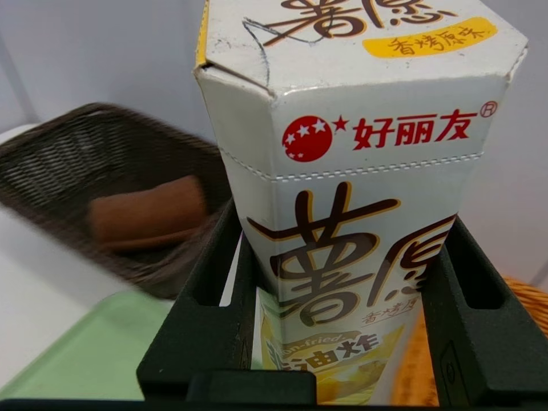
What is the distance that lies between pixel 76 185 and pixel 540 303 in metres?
0.577

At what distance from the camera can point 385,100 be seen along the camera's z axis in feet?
0.206

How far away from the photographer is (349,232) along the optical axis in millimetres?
86

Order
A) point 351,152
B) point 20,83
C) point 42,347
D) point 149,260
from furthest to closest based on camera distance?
point 20,83, point 149,260, point 42,347, point 351,152

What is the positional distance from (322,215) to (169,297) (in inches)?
14.28

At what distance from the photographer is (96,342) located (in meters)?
0.383

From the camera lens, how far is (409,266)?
0.099 meters

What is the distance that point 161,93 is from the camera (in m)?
0.477

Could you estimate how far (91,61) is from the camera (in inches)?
20.62

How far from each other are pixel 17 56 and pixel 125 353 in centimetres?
52.0

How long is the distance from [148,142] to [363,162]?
483 mm

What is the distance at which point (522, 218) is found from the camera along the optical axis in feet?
1.043

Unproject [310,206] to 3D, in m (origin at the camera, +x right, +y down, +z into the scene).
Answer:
(0.008, 0.000, 0.079)

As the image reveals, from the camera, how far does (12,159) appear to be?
1.544 feet

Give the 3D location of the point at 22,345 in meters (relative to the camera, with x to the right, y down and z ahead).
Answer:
(-0.249, 0.139, 0.383)

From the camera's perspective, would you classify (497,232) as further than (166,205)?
No

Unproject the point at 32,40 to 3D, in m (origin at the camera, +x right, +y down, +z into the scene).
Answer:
(-0.357, -0.244, 0.573)

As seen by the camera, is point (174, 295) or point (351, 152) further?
point (174, 295)

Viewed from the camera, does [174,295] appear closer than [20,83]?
Yes

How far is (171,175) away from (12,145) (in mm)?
186

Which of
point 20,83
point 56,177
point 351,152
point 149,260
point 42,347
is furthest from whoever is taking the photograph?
point 20,83

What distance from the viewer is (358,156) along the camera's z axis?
0.071 meters
